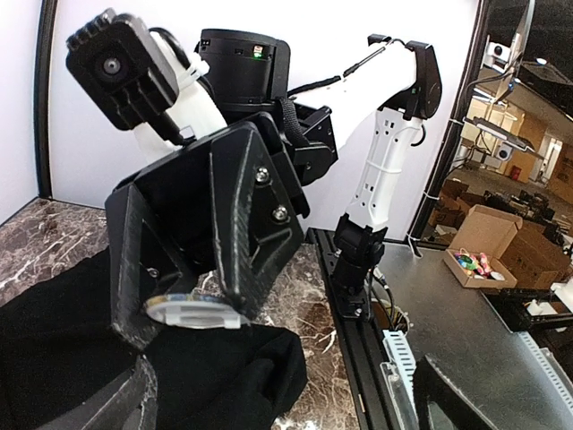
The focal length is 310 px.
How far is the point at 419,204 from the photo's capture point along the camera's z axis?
0.751 metres

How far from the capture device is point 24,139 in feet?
1.820

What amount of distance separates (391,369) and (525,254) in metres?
1.944

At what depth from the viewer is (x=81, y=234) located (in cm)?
53.7

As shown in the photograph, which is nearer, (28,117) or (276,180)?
(276,180)

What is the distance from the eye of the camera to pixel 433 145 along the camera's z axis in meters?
0.675

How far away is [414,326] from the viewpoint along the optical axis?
505 mm

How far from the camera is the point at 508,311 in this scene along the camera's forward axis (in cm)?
58.0

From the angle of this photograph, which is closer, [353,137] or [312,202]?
[353,137]

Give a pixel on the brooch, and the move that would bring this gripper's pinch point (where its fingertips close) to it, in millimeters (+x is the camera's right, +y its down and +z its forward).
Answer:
(192, 312), offset (-30, -23, 2)

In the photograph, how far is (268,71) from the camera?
0.208m

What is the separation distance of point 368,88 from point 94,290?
482 millimetres

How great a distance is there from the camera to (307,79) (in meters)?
0.600

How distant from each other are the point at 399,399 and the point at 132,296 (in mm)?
407

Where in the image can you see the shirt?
(225, 377)

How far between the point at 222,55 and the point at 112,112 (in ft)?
0.326

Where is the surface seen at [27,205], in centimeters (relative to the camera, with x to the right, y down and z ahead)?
(-60.9, -2.6, 57.0)

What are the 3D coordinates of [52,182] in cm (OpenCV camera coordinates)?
(-62.2, -9.3, 68.1)

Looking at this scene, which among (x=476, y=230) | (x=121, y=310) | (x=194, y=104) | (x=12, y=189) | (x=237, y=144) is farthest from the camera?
(x=476, y=230)
